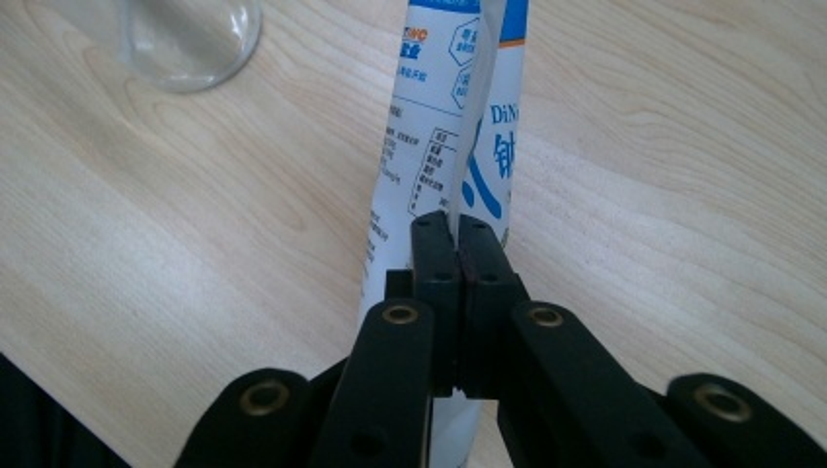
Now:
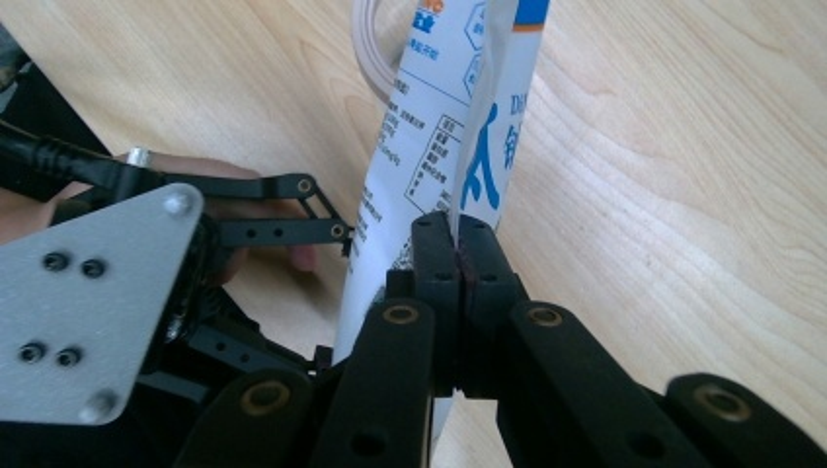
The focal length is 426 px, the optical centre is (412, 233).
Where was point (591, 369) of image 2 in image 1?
on the gripper
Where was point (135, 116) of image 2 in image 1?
out of view
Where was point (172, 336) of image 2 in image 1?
out of view
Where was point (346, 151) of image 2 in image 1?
[91, 109]
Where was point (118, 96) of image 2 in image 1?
out of view
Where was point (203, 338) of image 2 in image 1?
moved
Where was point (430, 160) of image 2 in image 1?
moved
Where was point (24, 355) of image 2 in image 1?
out of view
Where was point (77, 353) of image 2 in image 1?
moved
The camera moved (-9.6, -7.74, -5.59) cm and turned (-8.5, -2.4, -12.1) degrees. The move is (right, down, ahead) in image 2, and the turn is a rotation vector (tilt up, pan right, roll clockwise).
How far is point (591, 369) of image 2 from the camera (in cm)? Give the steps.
In image 1: it moves with the camera, so can't triangulate
Depth by eye ≈ 6.1 cm
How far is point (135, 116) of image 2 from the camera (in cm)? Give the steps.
In image 1: out of view, so can't triangulate
Depth by eye ≈ 27.1 cm
